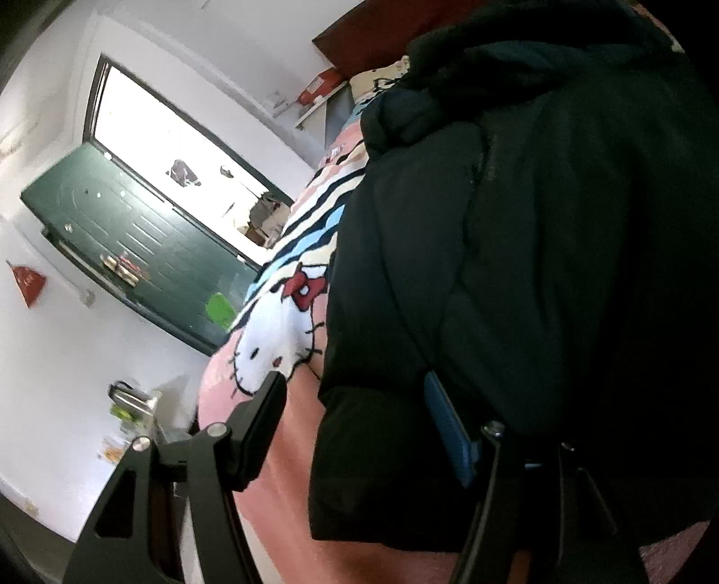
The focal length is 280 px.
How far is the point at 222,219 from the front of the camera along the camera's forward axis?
1999mm

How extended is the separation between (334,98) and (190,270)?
1416 mm

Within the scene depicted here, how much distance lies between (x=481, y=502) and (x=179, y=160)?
342.4cm

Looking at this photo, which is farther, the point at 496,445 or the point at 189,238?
the point at 189,238

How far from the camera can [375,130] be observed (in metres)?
0.272

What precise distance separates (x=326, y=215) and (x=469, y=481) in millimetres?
391

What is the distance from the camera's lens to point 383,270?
0.149m

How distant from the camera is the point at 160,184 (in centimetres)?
158.1

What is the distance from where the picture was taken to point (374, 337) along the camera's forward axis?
0.137m

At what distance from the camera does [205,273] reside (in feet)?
5.557

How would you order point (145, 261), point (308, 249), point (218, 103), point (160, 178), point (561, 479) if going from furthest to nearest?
point (160, 178) > point (145, 261) > point (218, 103) > point (308, 249) > point (561, 479)

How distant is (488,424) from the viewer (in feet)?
0.241

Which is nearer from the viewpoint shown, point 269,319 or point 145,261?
point 269,319

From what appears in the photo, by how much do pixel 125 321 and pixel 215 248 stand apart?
2.850ft

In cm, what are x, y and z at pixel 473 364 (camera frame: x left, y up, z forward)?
(-4.5, -2.4, 9.7)

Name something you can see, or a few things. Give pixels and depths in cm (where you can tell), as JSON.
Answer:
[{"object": "kettle", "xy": [128, 397], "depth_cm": 102.4}, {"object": "jacket", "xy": [516, 269]}, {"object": "green door", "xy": [134, 237], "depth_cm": 129.7}]

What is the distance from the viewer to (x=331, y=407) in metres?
0.130

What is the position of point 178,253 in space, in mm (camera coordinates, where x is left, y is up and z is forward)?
(1193, 331, 1559)
